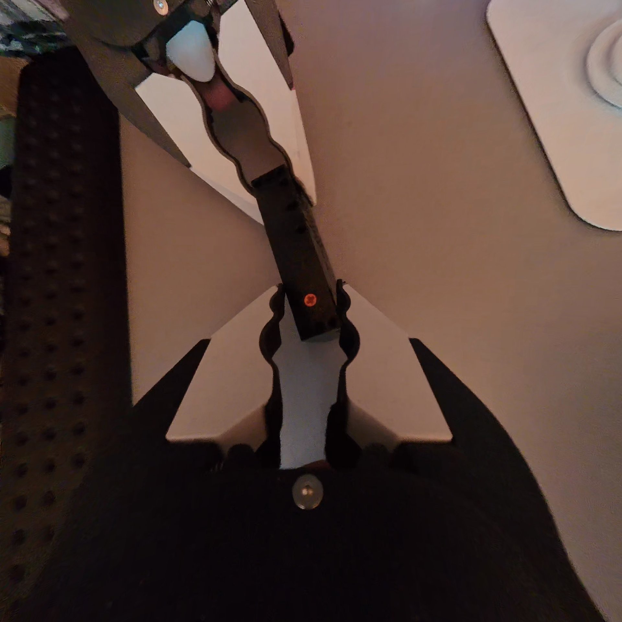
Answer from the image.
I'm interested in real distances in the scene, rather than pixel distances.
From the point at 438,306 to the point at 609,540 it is 16.0 centimeters.
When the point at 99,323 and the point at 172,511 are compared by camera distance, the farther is the point at 99,323.
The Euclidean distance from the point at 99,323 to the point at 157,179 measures 13.9 centimeters.
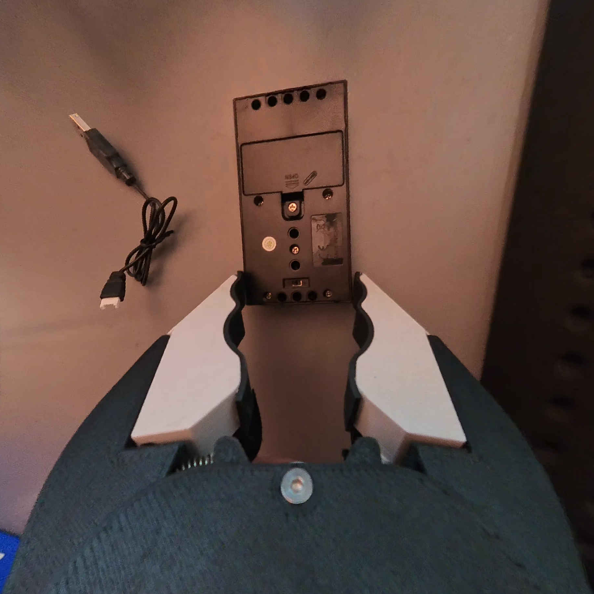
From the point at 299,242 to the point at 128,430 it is 10.5 centimeters.
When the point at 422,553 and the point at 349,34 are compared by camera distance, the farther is the point at 349,34.
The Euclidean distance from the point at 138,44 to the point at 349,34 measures 12.8 centimeters.
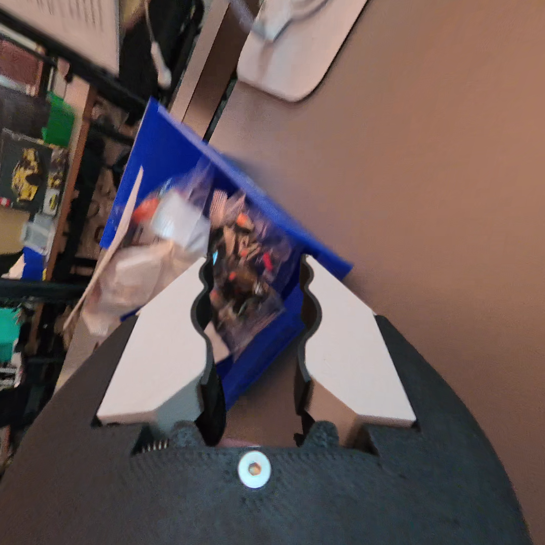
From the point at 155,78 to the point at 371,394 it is 151.1 centimeters.
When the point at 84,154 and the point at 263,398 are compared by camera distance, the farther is the point at 84,154.
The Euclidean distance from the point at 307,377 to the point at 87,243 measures 298.2 centimeters.
